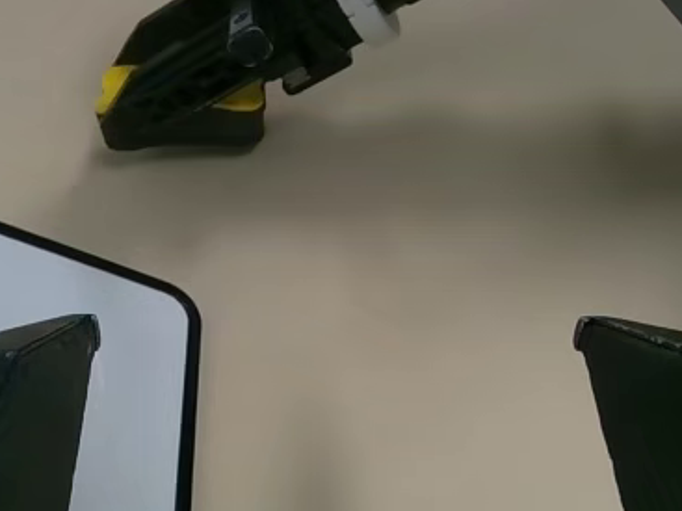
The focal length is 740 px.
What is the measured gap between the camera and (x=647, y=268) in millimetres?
250

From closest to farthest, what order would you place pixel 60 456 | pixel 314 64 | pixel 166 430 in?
pixel 60 456 < pixel 166 430 < pixel 314 64

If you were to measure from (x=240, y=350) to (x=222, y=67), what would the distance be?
0.104 m

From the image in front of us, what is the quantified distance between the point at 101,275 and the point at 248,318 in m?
0.050

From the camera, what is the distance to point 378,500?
0.196 meters

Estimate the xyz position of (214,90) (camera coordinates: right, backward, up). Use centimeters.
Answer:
(-4.7, -27.3, 6.2)

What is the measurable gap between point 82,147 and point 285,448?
0.624 ft

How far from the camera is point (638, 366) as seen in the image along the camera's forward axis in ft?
0.297

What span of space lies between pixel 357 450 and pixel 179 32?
17.3cm

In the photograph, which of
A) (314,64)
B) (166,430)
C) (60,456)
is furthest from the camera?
(314,64)

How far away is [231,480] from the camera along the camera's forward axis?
20.0cm

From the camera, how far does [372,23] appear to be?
0.255m

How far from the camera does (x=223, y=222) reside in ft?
0.913

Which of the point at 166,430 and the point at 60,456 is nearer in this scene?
the point at 60,456

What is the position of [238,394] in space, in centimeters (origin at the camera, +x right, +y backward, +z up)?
(-3.1, -22.0, -4.2)

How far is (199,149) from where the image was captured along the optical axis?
0.314 m

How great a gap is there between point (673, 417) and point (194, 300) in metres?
0.189

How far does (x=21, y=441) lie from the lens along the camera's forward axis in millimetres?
70

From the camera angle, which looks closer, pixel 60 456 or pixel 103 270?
pixel 60 456

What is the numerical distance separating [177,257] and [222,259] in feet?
0.058

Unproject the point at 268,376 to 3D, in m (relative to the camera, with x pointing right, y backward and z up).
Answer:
(-0.023, -0.224, -0.037)

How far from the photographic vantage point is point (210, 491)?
19.9 centimetres
